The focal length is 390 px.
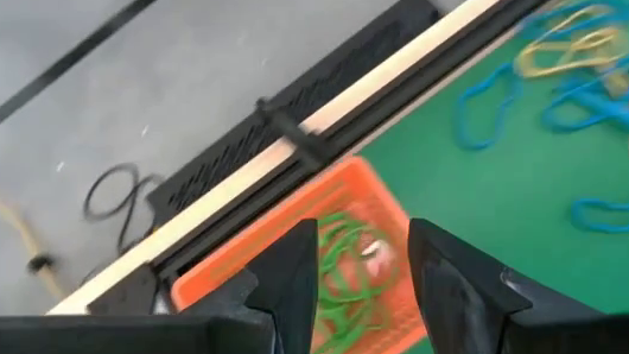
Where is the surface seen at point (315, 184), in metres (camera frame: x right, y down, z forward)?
(0.001, 0.005, 0.253)

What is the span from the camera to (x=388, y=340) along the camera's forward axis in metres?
0.26

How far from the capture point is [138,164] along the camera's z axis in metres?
1.36

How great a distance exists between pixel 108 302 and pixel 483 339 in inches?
12.38

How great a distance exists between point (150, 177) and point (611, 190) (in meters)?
1.32

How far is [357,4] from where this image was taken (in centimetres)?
131.5

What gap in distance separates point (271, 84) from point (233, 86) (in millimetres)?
142

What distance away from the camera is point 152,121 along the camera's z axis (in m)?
1.40

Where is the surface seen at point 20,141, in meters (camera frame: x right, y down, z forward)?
(-1.142, -0.137, 1.516)

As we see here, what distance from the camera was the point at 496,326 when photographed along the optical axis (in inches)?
2.37

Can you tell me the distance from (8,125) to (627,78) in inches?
76.31

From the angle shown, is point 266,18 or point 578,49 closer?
point 578,49

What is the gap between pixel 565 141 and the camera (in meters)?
0.28

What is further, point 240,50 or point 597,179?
point 240,50

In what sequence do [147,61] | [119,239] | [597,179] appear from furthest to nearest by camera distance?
[147,61], [119,239], [597,179]

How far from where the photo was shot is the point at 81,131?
1462 mm

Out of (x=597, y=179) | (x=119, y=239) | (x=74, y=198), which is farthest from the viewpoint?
(x=74, y=198)

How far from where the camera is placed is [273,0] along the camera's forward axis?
1411 mm

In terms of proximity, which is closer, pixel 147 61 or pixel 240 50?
pixel 240 50

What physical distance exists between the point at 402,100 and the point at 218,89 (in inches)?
45.81

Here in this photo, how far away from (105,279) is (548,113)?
38.4cm

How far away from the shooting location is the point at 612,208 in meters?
0.26

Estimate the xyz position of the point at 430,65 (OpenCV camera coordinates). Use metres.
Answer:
(0.093, -0.089, 0.305)
